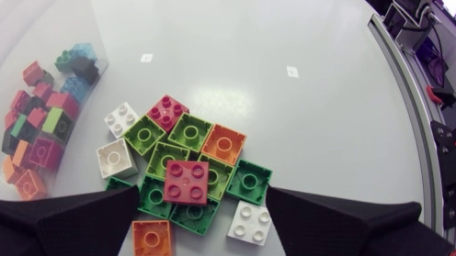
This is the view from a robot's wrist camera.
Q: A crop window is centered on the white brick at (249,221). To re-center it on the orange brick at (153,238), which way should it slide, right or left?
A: left
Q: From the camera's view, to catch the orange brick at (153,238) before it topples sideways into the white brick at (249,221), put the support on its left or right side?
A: right
